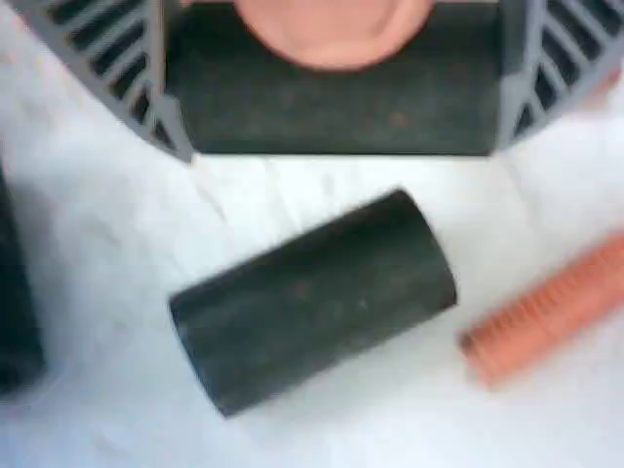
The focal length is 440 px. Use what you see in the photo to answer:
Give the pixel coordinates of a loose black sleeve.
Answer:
[312,297]

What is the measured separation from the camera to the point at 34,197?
0.13 metres

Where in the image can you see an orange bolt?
[546,316]
